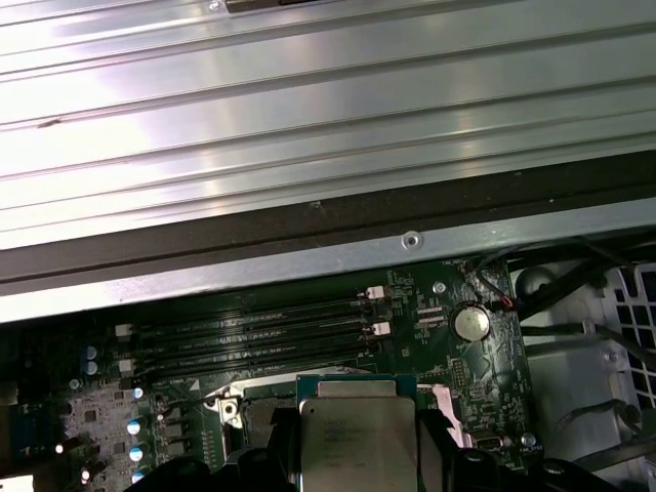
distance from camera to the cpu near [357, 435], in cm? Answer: Approximately 14.5 cm.
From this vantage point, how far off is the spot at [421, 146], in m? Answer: 0.282 m or so.
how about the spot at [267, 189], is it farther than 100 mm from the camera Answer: yes
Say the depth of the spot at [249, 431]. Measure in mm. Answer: About 237 mm from the camera.
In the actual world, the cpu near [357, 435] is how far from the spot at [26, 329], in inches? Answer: roughly 8.8 in
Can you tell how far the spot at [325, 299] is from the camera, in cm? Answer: Estimated at 24.5 cm.
